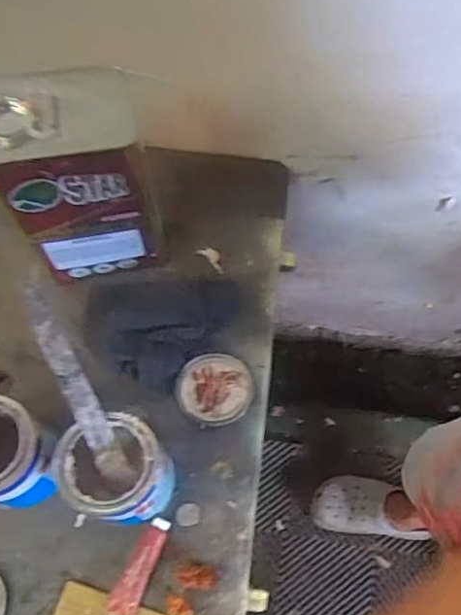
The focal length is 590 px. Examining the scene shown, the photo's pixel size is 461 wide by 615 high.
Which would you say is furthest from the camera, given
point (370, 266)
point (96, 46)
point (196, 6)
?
point (370, 266)

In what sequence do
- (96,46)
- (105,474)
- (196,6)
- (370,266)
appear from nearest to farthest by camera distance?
(105,474) < (196,6) < (96,46) < (370,266)

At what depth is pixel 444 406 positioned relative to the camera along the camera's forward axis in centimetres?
154.1

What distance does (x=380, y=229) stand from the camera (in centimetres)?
104.7

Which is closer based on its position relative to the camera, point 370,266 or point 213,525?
point 213,525

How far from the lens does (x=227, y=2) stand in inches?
29.02

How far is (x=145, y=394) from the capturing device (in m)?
0.759

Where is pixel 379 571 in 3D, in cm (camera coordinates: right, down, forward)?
(32.6, 57.8, 121.9)

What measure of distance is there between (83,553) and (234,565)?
0.177 m

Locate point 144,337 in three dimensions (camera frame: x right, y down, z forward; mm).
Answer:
(-108, 40, 765)

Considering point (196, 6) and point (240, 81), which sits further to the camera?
point (240, 81)

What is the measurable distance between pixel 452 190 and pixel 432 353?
743 millimetres

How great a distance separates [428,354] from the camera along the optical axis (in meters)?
1.567

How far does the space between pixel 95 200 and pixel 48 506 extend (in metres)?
0.361

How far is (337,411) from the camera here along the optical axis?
1.378 meters

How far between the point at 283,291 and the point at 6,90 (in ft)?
2.566

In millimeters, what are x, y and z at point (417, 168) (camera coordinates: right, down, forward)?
(279, -204, 885)

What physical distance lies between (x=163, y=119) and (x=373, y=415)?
0.822 metres

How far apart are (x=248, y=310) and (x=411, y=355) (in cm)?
89.8

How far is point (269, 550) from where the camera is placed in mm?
1235

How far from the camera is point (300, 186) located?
0.982m

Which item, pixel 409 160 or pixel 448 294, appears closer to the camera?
pixel 409 160

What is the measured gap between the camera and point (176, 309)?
2.659ft
